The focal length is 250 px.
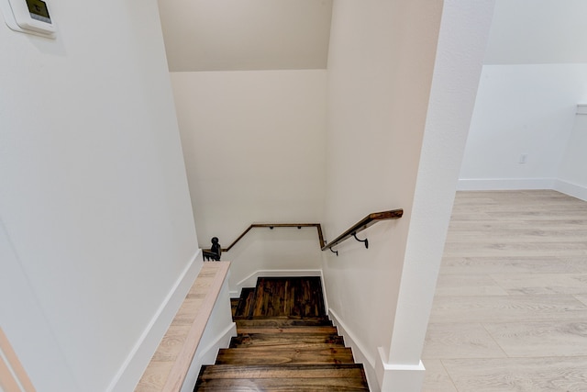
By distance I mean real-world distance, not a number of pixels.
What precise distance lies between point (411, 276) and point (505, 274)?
142 centimetres

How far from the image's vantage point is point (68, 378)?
744mm

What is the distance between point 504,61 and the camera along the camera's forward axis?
2877mm

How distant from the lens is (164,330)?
130cm

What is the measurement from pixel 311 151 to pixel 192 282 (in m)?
2.11

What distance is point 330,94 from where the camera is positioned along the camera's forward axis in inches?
104

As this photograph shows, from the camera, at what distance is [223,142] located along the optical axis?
10.4 ft

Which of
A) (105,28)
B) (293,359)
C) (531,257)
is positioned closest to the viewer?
(105,28)

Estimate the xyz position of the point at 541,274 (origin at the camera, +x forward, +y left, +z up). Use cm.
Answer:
(177, -174, -55)

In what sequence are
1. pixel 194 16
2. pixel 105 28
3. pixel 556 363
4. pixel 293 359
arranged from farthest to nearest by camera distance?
1. pixel 194 16
2. pixel 293 359
3. pixel 556 363
4. pixel 105 28

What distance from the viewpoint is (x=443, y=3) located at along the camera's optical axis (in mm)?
650

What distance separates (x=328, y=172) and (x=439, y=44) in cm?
230

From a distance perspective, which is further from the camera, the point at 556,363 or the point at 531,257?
the point at 531,257

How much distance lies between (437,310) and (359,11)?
179 cm

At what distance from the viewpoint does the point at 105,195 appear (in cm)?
93

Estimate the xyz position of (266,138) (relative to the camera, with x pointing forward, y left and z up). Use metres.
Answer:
(3.14, 0.34, 0.72)

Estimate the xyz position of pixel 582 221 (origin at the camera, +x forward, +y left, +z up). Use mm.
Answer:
(2439, -2796, -248)

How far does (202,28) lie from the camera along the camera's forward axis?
2.40 meters

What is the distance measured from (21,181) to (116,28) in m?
0.74

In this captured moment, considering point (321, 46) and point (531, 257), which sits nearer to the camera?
point (531, 257)

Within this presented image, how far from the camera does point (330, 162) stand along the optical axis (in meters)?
2.80

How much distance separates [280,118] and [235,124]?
554 millimetres

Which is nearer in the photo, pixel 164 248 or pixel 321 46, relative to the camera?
pixel 164 248
